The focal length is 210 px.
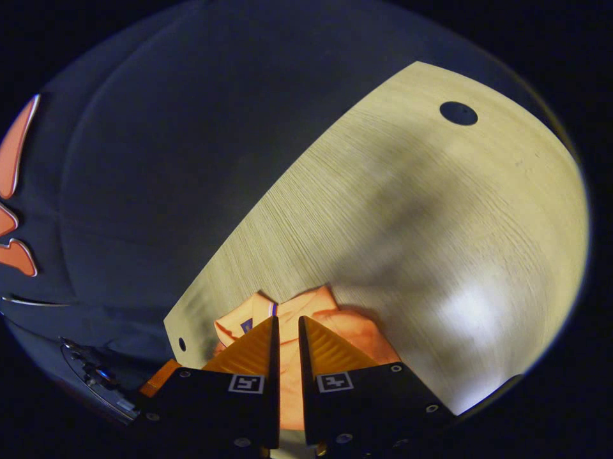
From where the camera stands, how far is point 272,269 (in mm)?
299

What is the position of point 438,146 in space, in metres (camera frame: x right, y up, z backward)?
(0.175, 0.120, -0.204)

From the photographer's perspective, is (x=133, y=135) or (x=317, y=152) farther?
(x=317, y=152)

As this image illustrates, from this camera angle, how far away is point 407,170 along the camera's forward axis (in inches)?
8.78

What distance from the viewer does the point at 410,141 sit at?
0.224 m

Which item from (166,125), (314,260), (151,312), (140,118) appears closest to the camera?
(140,118)

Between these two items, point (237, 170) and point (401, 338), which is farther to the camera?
point (237, 170)

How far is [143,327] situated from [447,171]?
888mm

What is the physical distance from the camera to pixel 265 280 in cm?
30.1

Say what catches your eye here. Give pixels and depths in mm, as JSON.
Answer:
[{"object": "shirt", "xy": [350, 328], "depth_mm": 200}]

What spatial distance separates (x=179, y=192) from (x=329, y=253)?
200 mm

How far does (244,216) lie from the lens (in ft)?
1.105

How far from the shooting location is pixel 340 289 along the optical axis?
0.233 m

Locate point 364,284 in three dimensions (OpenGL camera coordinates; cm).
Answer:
(6.7, -7.0, -22.0)

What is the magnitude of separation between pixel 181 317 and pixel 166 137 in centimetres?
52.8

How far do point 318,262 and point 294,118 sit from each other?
0.206 m

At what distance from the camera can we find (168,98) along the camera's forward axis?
0.099m

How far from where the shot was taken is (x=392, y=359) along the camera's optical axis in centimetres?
16.6
